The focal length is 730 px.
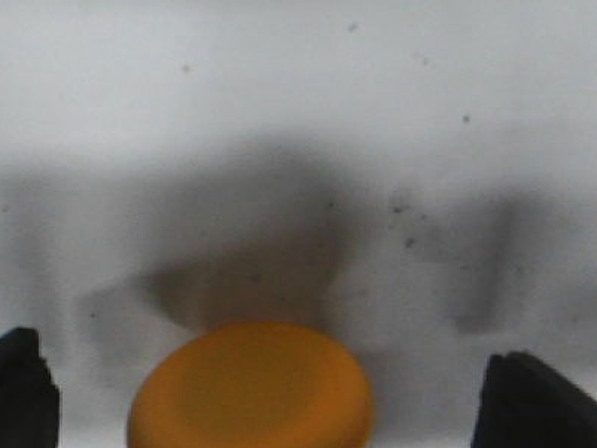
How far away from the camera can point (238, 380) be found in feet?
0.373

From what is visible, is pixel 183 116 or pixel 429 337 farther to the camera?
pixel 429 337

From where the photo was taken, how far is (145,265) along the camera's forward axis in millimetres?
123

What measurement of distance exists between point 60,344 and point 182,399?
0.030m

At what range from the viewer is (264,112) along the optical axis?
11.4 cm

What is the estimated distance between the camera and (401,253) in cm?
12.6

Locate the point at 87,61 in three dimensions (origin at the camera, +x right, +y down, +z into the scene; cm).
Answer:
(-3.1, -2.4, 10.8)

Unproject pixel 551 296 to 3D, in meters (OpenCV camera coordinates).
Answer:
(0.045, 0.013, 0.132)

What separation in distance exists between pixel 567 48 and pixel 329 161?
1.57 inches

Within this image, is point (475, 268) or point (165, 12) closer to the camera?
point (165, 12)

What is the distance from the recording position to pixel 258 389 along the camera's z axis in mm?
112

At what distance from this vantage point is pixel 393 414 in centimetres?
14.1

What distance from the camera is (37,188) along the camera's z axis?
0.380 feet

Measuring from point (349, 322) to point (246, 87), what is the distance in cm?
4.6

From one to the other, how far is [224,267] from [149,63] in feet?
0.119

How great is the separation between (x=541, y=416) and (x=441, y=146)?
0.044m

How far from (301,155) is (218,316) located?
0.033 metres

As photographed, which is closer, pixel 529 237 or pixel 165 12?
pixel 165 12

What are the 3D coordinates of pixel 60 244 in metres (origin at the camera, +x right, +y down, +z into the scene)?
(-0.039, 0.003, 0.120)

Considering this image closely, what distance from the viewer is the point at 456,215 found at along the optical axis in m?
0.124

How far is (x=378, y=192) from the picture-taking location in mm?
121
